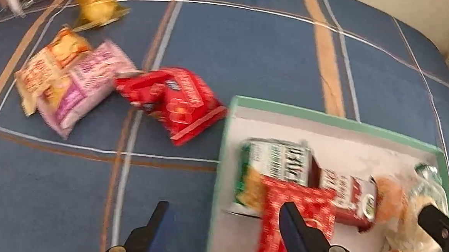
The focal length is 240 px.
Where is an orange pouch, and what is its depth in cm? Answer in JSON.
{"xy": [52, 67], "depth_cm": 19.4}
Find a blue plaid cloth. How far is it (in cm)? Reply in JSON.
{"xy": [264, 44], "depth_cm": 26.6}
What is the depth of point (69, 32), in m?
0.204
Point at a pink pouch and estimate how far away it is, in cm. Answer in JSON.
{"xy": [83, 85], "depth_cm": 18.0}
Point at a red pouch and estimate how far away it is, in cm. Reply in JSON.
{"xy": [175, 101], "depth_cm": 17.5}
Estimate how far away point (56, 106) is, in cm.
17.2
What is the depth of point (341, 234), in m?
0.190
